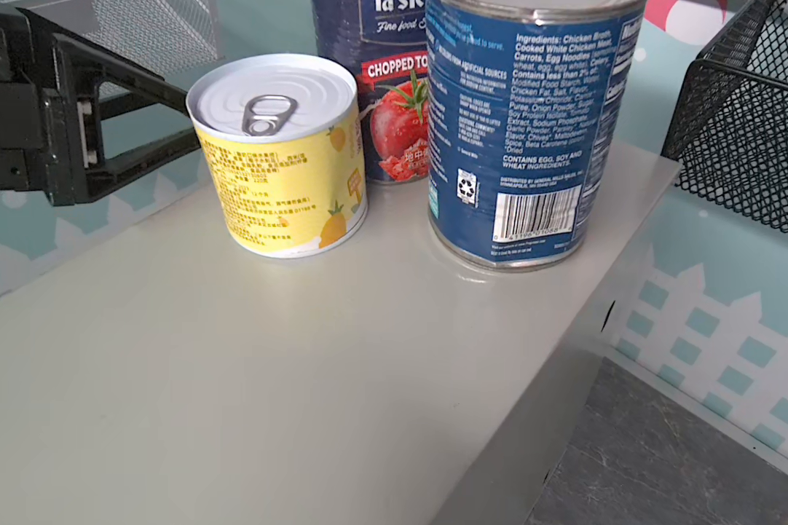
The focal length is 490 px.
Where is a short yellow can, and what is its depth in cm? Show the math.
Pixel: (272, 108)
Edges: (267, 55), (287, 257)
Size in pixels = √((287 − 267)² + (257 − 55)²) = 203 px
Physical size ≈ 9.5 cm
Depth = focal length × physical size ÷ size in pixels = 490 × 9.5 ÷ 203 = 22.9 cm
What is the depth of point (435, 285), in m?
0.232
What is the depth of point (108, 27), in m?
0.385
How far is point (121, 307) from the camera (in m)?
0.217
